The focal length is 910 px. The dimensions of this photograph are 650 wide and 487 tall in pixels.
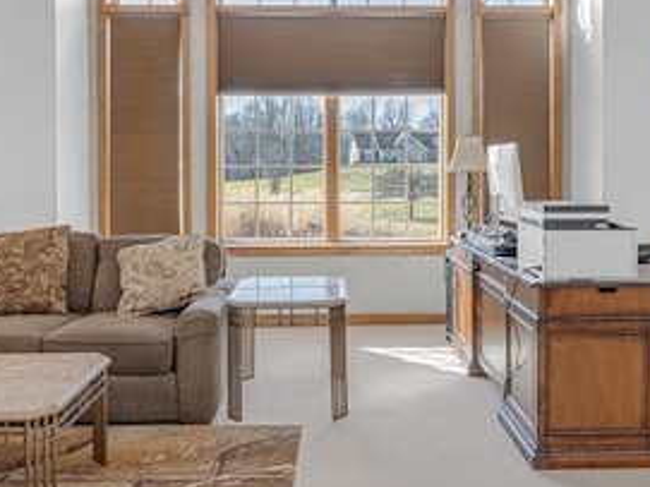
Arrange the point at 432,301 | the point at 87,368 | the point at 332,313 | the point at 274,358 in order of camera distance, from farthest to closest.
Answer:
the point at 432,301
the point at 274,358
the point at 332,313
the point at 87,368

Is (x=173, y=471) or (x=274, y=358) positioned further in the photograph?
(x=274, y=358)

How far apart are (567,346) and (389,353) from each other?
2305mm

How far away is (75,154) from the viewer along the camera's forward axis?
21.1 ft

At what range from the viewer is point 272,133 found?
6915 millimetres

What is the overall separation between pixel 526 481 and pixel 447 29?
4.05m

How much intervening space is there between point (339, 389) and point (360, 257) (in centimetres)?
252

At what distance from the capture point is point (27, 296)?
15.5 feet

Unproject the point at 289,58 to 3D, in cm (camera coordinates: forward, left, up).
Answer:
(677, 27, 139)

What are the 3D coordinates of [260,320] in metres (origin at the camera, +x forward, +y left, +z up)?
(6.84, 0.48, -0.56)

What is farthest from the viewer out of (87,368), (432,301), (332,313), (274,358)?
(432,301)

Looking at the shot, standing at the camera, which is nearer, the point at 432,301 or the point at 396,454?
the point at 396,454

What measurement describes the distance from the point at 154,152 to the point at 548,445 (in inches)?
159

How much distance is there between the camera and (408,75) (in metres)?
6.79

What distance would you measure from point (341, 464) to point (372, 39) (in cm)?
385

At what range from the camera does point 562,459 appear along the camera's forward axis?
3697 millimetres

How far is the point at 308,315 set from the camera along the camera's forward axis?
6861 millimetres

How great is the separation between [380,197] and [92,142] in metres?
2.19

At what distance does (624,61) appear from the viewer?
604 centimetres

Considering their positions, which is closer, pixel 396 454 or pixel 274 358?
pixel 396 454

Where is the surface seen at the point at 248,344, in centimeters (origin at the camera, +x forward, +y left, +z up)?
(527, 44, -57)

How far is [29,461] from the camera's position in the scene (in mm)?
2972

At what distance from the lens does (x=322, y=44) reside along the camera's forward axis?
6766mm
